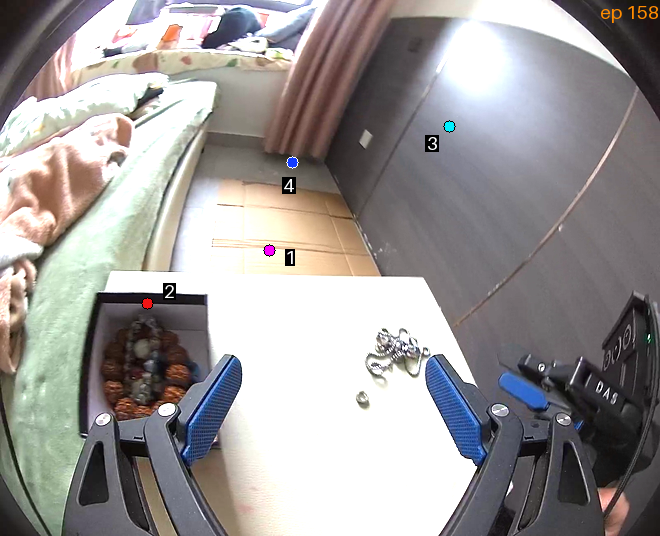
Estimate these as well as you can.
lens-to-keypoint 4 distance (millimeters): 1478
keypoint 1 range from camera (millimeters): 935
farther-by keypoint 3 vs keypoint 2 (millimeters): 522
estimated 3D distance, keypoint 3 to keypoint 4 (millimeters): 1060
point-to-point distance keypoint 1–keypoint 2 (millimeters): 789
